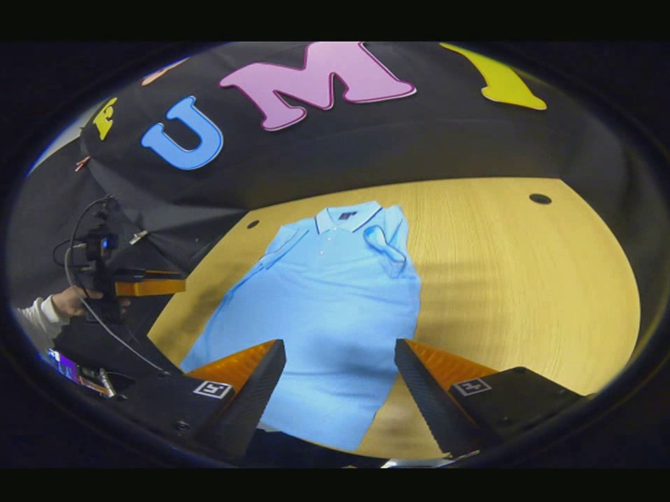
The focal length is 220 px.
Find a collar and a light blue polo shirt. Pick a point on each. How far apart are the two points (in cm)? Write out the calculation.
Collar: at (365, 210), depth ≈ 53.2 cm
Light blue polo shirt: at (324, 295), depth ≈ 40.4 cm
Difference across the image ≈ 23.0 cm
Depth difference = 53.2 - 40.4 = 12.8 cm
Total distance = sqrt(difference across the image^2 + depth difference^2) = sqrt(23.0^2 + 12.8^2) = 26.3 cm
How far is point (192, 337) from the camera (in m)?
0.427
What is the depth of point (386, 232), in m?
0.450
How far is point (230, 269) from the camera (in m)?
0.594
